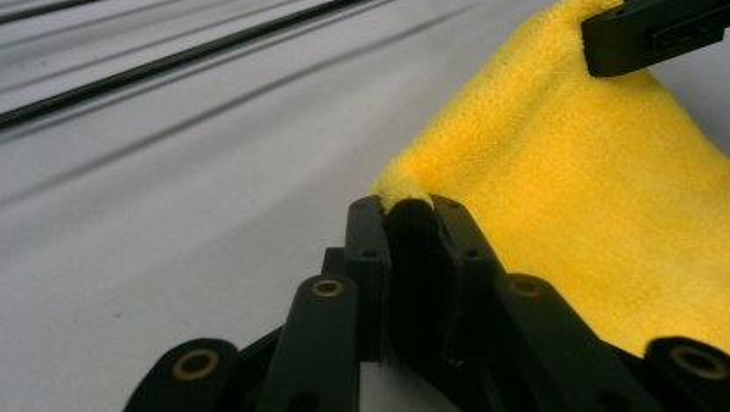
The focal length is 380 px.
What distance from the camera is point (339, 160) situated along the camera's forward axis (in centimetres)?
14.0

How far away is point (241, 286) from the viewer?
11.3 centimetres

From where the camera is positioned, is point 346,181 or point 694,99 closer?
point 346,181

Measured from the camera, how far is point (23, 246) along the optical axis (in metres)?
0.10

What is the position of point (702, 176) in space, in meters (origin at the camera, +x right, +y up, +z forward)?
(0.126, 0.011, 0.141)

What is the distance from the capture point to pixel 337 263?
0.280 feet

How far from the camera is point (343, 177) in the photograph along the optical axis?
5.38 inches

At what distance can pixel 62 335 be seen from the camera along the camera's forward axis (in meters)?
0.10

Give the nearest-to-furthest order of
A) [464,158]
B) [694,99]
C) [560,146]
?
[464,158]
[560,146]
[694,99]

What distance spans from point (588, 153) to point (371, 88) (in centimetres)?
8.6

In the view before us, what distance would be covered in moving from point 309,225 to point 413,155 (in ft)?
0.15

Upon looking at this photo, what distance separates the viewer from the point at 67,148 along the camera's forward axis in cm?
11.9

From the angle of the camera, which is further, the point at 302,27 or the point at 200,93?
the point at 302,27

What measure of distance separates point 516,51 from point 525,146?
0.099 feet

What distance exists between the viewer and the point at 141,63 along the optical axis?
0.14 m

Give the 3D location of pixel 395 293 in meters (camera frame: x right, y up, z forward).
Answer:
(0.007, -0.019, 0.085)

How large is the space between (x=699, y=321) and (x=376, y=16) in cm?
16.6

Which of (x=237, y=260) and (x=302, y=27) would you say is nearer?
(x=237, y=260)

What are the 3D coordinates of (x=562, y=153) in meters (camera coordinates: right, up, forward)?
(0.067, 0.018, 0.128)

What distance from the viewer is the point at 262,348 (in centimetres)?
6.7

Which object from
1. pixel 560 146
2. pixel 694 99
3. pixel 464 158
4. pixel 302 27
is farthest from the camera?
pixel 694 99

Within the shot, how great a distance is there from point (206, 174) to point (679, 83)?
25.1cm

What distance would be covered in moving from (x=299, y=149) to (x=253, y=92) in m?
0.03
